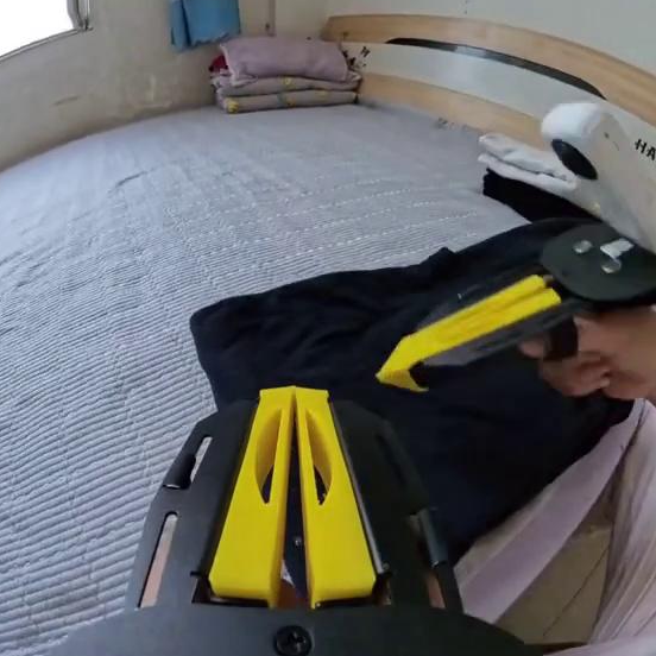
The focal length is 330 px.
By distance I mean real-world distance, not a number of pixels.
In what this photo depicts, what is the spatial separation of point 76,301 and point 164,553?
50.8cm

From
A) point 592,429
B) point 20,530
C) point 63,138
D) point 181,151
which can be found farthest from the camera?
point 63,138

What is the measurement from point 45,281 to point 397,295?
0.578 meters

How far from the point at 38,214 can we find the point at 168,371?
2.610 ft

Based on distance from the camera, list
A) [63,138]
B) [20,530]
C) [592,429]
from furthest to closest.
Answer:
[63,138], [592,429], [20,530]

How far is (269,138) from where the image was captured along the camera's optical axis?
1075 mm

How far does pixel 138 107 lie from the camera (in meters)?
1.531

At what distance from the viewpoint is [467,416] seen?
0.919ft

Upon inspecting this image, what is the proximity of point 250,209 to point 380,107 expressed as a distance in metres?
1.392

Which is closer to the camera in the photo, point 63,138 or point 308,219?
point 308,219

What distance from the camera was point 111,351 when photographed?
13.69 inches

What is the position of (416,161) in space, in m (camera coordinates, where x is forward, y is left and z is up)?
(0.983, -0.281, 0.530)

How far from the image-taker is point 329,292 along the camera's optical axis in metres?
0.373

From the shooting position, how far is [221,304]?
0.335 metres

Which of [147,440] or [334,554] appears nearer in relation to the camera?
[334,554]

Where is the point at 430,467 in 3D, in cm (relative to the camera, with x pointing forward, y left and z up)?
(24.3, -8.3, -10.8)

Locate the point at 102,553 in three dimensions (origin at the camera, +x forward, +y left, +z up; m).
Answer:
(0.188, 0.181, -0.176)

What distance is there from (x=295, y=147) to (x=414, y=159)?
0.371 metres

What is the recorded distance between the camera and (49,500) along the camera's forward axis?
0.688 ft

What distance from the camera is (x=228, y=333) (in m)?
0.321

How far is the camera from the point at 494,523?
0.225 metres

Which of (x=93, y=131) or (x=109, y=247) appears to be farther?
(x=93, y=131)

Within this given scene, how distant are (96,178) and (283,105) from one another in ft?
3.542
